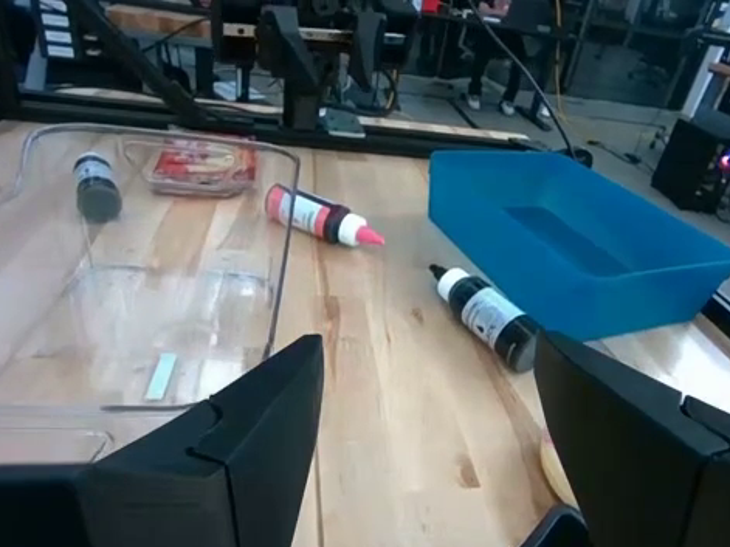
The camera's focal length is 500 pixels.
1. Where's the white label near (487,312) relative to the claw, left or right?
right
2. Going 0.17 metres along the direction the fingers point: short of the white label near (487,312) still? (Y/N)
Y.
